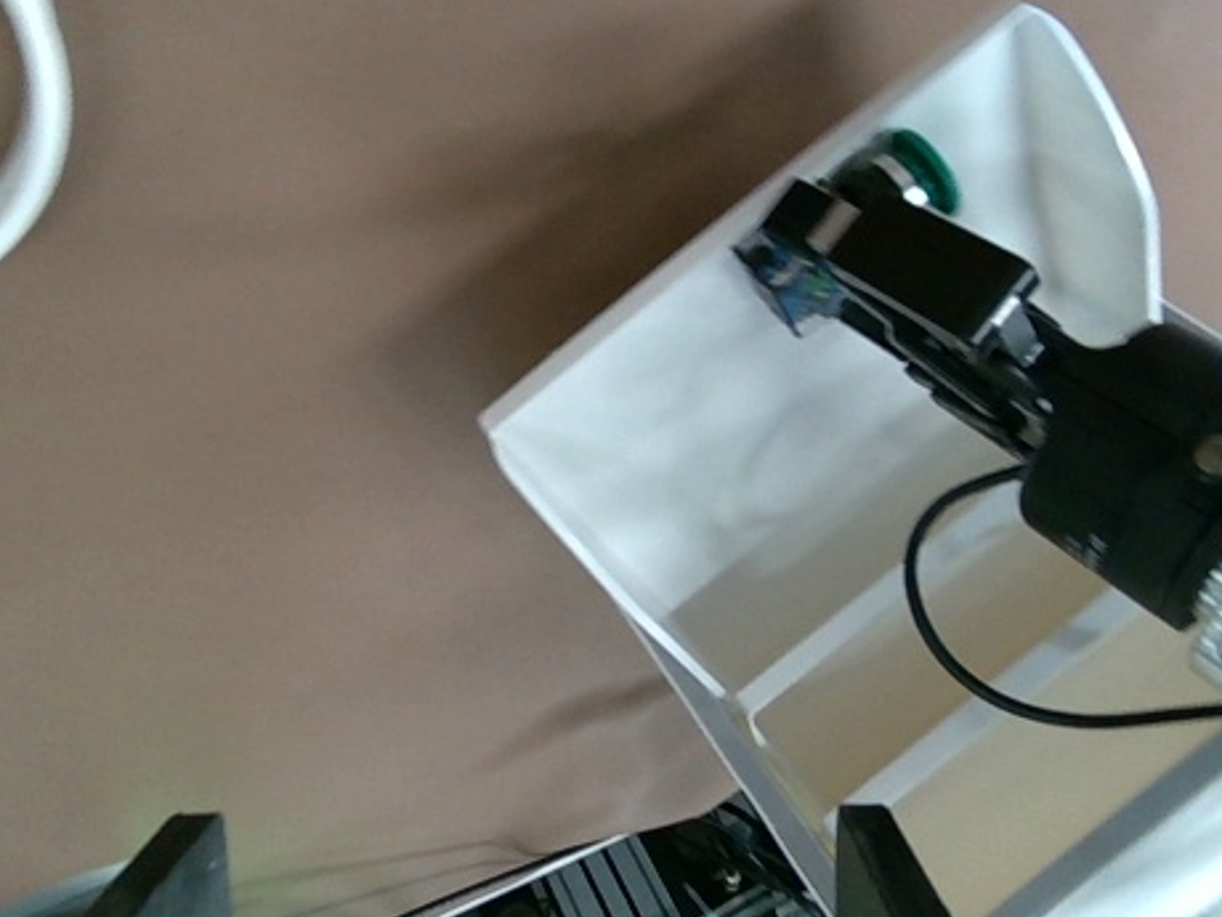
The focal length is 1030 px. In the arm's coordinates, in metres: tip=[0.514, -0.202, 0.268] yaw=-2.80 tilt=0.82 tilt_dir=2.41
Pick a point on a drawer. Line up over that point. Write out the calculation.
Drawer: pixel (676, 461)
Going straight down, the gripper lands at: (186, 114)
Gap right in the picture ≈ 0.151 m
Gap up in the picture ≈ -0.173 m
Picture right, in the arm's axes = (cos(yaw), sin(yaw)) = (cos(-2.80), sin(-2.80)) = (-0.942, -0.335)
Picture up, in the arm's axes = (-sin(yaw), cos(yaw)) = (0.335, -0.942)
Move = gap right × picture right + gap up × picture up = 0.151 × (-0.942, -0.335) + (-0.173) × (0.335, -0.942) = (-0.200, 0.112) m
Goal = tip + move = (0.514, -0.202) + (-0.200, 0.112) = (0.314, -0.090) m
Length of the move = √((-0.200)² + 0.112²) = 0.229 m
Lined up already (within 0.02 m)? 0.229 ≥ 0.02, so no
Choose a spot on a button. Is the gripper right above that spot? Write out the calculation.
Button: pixel (912, 174)
Going straight down, the gripper lands at: (186, 114)
Gap right in the picture ≈ 0.225 m
Gap up in the picture ≈ -0.034 m
Picture right, in the arm's axes = (cos(yaw), sin(yaw)) = (cos(-2.80), sin(-2.80)) = (-0.942, -0.335)
Picture up, in the arm's axes = (-sin(yaw), cos(yaw)) = (0.335, -0.942)
Move = gap right × picture right + gap up × picture up = 0.225 × (-0.942, -0.335) + (-0.034) × (0.335, -0.942) = (-0.223, -0.043) m
Goal = tip + move = (0.514, -0.202) + (-0.223, -0.043) = (0.291, -0.245) m
Length of the move = √((-0.223)² + (-0.043)²) = 0.227 m
Lined up (within 0.02 m)? 0.227 ≥ 0.02, so no
